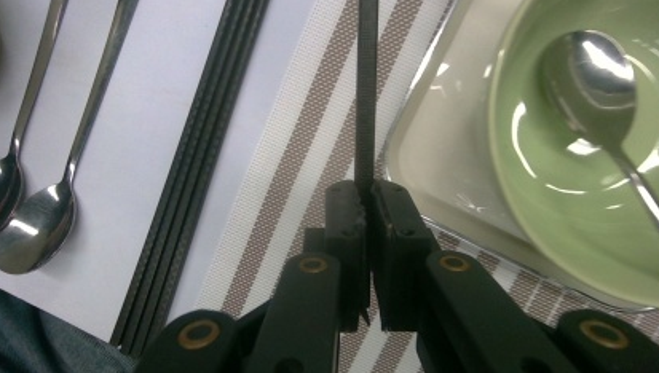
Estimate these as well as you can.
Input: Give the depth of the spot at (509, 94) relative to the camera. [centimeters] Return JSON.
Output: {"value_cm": 15.5}
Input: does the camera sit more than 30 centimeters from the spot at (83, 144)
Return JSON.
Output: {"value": false}
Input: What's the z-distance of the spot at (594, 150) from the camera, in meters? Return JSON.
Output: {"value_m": 0.154}
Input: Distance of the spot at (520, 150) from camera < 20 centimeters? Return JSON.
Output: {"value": true}
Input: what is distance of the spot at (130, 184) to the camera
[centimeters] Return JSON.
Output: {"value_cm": 19.2}
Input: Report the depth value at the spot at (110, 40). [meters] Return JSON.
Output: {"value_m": 0.183}
